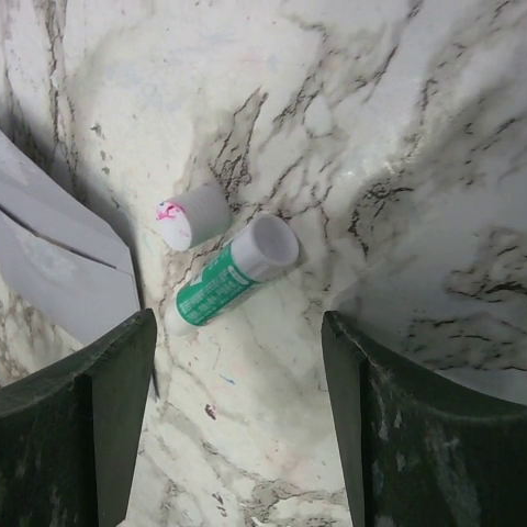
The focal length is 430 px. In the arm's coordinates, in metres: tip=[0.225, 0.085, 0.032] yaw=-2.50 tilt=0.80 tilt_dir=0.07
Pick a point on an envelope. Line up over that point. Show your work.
Envelope: at (59, 255)
Spot straight below the gripper: (279, 295)
Error right in the image ≈ -0.172 m
Error up in the image ≈ -0.031 m (measured parallel to the ground, though from here the point appears above the landing spot)
Image right, in the arm's axes = (cos(yaw), sin(yaw)) = (cos(-2.50), sin(-2.50)) = (-0.801, -0.598)
Image up, in the arm's axes = (-sin(yaw), cos(yaw)) = (0.598, -0.801)
Move = error right · image right + error up · image up = -0.172 · (-0.801, -0.598) + (-0.031) · (0.598, -0.801) = (0.119, 0.128) m
Target = tip + move = (0.225, 0.085) + (0.119, 0.128) = (0.344, 0.213) m
Length of the move = √(0.119² + 0.128²) = 0.175 m
Lined up before moving (within 0.02 m)? 0.175 ≥ 0.02, so no
